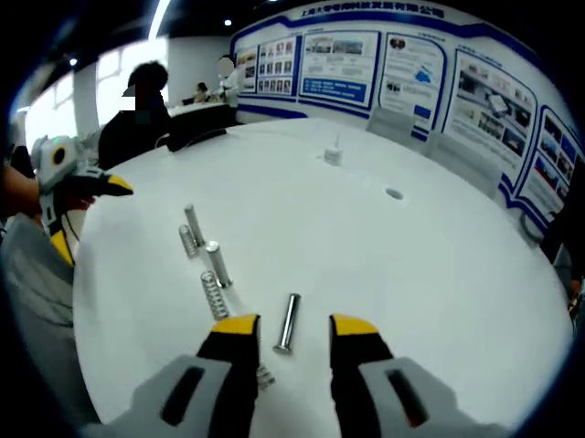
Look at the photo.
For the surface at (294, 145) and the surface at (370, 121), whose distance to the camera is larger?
the surface at (370, 121)
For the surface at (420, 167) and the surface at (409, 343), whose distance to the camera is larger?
the surface at (420, 167)
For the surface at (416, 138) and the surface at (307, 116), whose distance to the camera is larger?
the surface at (307, 116)
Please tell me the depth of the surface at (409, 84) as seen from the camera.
approx. 1.27 m
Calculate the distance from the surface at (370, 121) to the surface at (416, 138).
approx. 0.51 m
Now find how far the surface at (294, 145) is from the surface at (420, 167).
approx. 0.45 m
